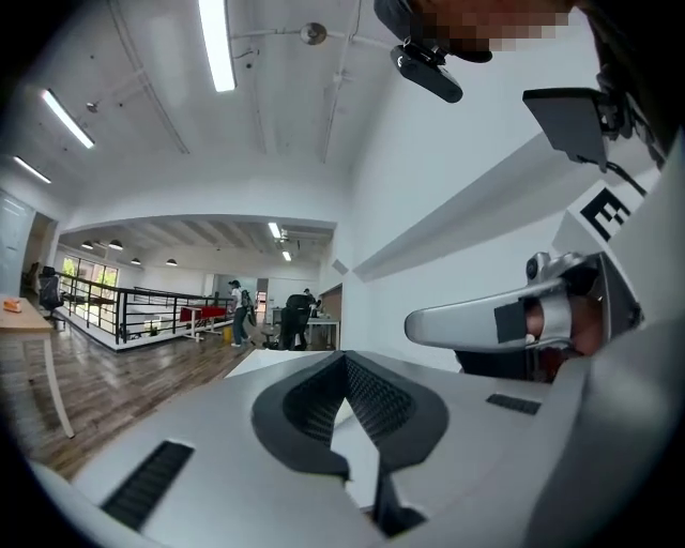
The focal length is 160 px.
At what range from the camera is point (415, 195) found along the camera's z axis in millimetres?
762

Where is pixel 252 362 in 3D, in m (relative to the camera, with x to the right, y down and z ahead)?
(-0.506, 0.493, 0.764)

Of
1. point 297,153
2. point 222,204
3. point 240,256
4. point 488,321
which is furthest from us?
point 240,256

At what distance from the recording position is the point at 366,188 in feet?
5.037

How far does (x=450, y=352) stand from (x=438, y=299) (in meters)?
0.282

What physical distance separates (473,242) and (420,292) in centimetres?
44.6

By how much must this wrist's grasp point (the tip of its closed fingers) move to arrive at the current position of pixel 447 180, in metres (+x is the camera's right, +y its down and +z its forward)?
(0.418, -0.434, 0.429)

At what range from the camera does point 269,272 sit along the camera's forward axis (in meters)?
4.922

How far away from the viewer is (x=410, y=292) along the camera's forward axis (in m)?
1.041

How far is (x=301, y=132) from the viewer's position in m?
1.787

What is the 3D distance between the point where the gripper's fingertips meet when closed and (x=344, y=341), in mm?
1972

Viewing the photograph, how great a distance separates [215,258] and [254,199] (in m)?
4.244

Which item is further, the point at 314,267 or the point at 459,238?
the point at 314,267

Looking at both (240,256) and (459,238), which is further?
(240,256)

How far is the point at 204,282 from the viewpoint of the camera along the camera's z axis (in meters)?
4.579

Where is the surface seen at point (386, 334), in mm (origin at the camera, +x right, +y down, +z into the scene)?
(368, 516, 1297)

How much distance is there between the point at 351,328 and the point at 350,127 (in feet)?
8.039

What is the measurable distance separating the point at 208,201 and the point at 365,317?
260.5 cm

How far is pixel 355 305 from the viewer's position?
1.860 metres

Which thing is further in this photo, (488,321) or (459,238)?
(459,238)

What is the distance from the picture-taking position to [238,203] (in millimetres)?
1846

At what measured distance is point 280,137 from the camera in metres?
1.844

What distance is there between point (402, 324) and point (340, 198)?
6.000ft

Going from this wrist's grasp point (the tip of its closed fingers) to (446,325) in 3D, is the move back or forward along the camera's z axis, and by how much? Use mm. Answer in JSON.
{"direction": "back", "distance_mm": 30}

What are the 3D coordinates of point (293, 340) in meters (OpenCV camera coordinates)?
(-0.676, 0.922, 2.069)

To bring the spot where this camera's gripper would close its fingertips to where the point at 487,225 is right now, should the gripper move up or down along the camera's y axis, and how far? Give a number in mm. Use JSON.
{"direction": "up", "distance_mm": 252}

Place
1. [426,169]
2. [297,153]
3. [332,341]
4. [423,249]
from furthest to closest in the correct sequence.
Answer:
[332,341]
[297,153]
[423,249]
[426,169]
